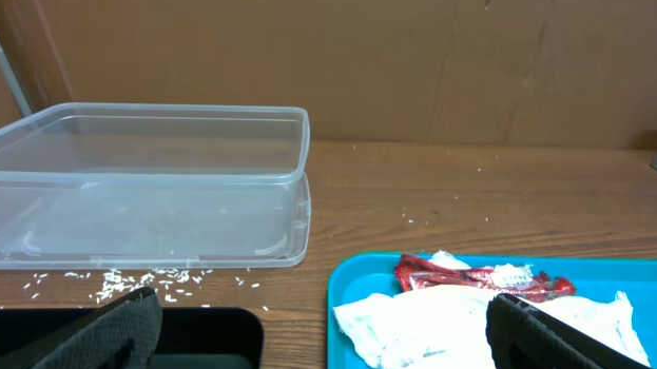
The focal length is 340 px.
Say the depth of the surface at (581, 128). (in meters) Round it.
0.61 metres
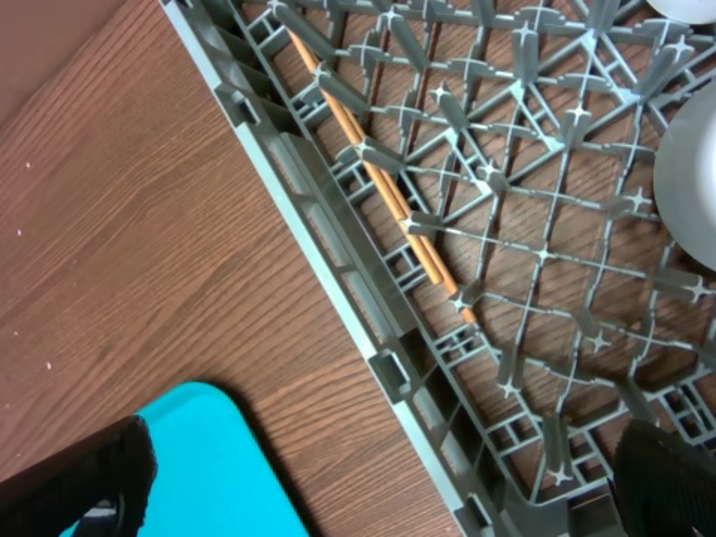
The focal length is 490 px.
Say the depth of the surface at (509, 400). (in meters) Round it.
0.34 metres
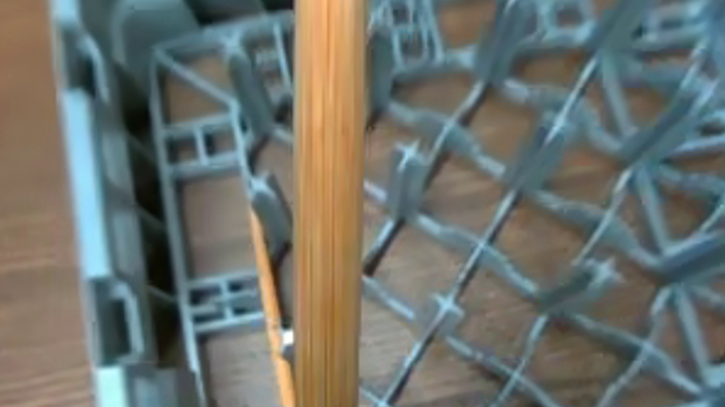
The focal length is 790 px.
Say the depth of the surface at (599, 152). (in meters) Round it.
0.36 metres
